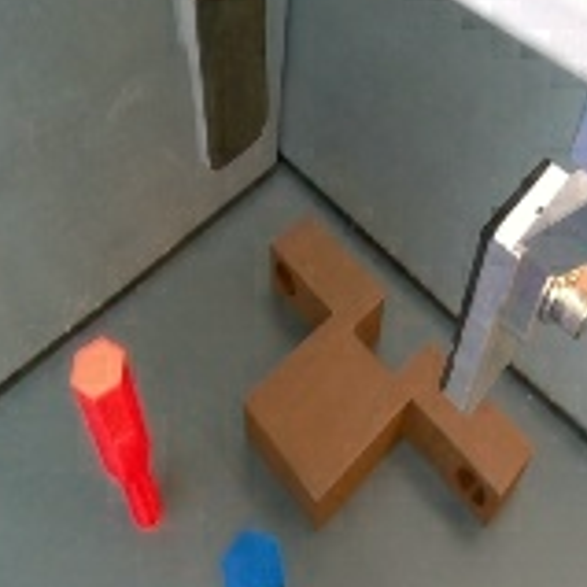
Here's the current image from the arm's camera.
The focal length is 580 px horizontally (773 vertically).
Identify whichever of the red peg at pixel (119,430) and the spot at pixel (415,481) lies farther from the camera. Tell me briefly. -> The spot at pixel (415,481) is farther.
Estimate the real-world distance between the spot at pixel (230,459) and the red peg at pixel (119,430). Tell me briefly. -> Approximately 0.093 meters.
Is the spot at pixel (489,278) farther from the camera than the spot at pixel (511,393)? -> No
Camera distance of the spot at pixel (230,459)? Tell me briefly. -> 0.325 meters or so.
How far into the scene is the spot at pixel (20,441), counting from the camera? Tell me briefly. -> The spot at pixel (20,441) sits about 0.332 meters away.
If I'm looking through this camera, how far away is the spot at pixel (463,179)? Tell me briefly. -> About 0.374 meters.
Depth of the spot at pixel (164,330) from the viewer? Tell me briefly. -> 0.373 meters.
